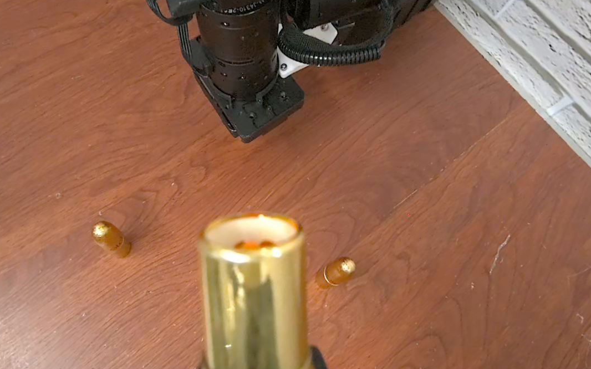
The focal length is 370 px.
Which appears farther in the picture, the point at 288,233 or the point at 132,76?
the point at 132,76

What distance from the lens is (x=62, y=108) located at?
0.383 metres

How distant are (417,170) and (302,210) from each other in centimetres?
14.5

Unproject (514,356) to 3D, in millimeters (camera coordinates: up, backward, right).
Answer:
(-155, -390, 211)

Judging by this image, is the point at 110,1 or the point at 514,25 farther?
the point at 514,25

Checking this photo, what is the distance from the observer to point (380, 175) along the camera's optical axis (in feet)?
1.407

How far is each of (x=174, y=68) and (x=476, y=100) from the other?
381 mm

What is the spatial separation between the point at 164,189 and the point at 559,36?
499 mm

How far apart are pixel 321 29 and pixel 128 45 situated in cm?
26.0

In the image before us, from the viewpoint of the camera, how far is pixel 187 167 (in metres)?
0.388

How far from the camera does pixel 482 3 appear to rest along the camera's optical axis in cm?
52.1

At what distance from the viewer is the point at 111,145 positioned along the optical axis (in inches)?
14.93

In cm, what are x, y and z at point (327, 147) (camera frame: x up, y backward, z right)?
(4.1, -42.8, 3.5)

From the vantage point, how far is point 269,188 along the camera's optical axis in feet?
1.306

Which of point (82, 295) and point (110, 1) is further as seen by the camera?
point (110, 1)

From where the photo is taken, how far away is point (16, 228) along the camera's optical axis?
33.6 cm

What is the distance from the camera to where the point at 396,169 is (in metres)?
0.436
